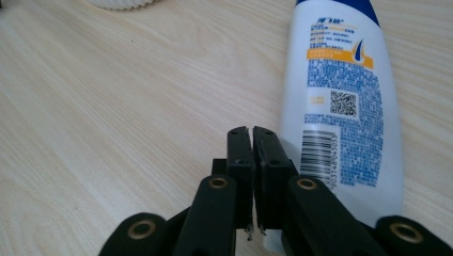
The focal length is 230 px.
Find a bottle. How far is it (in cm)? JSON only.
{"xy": [342, 91], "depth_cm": 11.3}
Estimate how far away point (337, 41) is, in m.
0.126
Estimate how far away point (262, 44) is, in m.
0.180
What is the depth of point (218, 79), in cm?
17.1
